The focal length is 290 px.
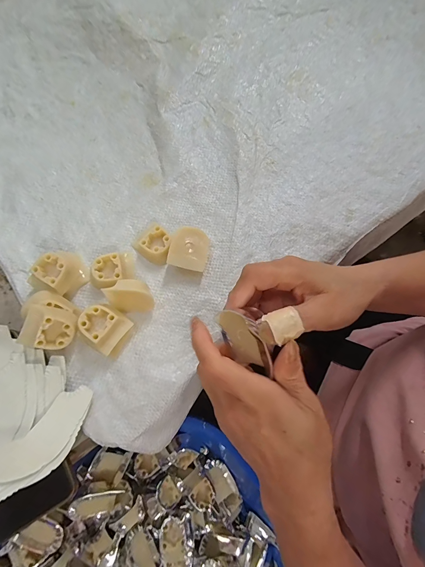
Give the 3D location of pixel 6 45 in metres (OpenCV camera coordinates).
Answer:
(-0.287, -0.332, 0.398)

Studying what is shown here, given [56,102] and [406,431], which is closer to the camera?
[406,431]

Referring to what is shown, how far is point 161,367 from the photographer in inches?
10.84

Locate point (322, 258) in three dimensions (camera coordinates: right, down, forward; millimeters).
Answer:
(122, -28, 316)

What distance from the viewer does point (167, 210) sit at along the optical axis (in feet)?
1.083

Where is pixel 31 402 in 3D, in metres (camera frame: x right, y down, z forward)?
(-0.161, 0.106, 0.255)

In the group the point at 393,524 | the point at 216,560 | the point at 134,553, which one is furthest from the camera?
the point at 216,560

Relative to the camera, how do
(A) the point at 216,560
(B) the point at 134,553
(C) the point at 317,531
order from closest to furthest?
(C) the point at 317,531 < (B) the point at 134,553 < (A) the point at 216,560

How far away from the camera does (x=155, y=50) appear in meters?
0.390

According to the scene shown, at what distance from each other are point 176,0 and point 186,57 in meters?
0.132

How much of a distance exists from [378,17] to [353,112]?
18.3 centimetres

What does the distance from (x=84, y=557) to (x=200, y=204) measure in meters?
0.403

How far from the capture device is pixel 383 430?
254 mm

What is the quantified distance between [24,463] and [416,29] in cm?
71.5

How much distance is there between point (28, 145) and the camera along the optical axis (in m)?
0.355

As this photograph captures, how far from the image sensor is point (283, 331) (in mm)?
187

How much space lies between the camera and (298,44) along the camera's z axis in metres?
0.406

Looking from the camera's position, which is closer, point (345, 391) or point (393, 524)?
point (393, 524)

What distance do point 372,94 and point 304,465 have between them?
0.444 meters

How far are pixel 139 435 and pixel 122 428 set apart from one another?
0.017 meters

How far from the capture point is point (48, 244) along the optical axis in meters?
0.318

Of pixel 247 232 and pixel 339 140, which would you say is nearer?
pixel 247 232

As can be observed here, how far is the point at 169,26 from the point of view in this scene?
16.23 inches
